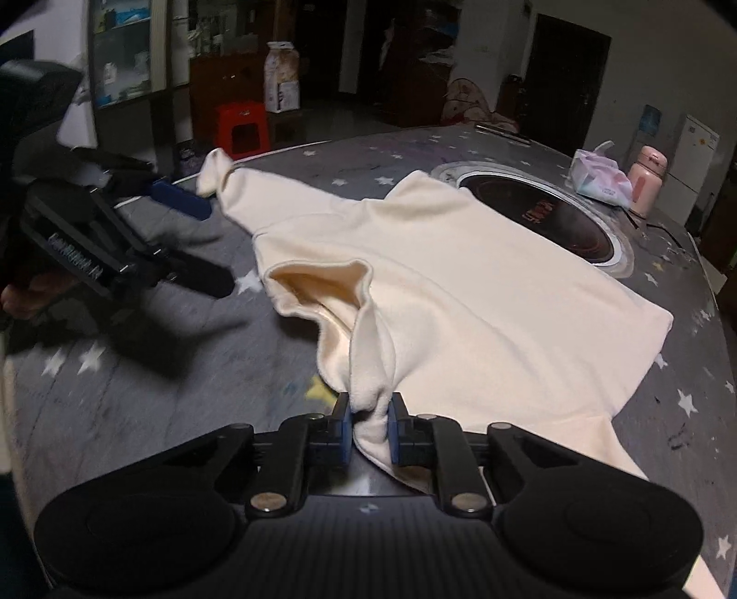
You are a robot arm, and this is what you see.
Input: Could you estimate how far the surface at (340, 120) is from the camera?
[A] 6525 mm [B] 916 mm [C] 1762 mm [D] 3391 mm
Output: [D]
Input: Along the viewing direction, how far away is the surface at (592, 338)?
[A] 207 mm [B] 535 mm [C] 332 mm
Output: [A]
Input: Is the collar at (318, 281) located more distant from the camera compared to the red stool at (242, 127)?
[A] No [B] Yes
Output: [A]
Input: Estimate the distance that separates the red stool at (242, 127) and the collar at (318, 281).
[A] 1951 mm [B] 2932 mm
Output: [A]
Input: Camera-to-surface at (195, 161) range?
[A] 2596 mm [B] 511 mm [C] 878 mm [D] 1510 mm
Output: [D]
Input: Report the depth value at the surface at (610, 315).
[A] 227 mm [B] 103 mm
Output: [A]
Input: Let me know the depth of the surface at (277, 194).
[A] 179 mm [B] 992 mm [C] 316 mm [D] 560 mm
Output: [C]
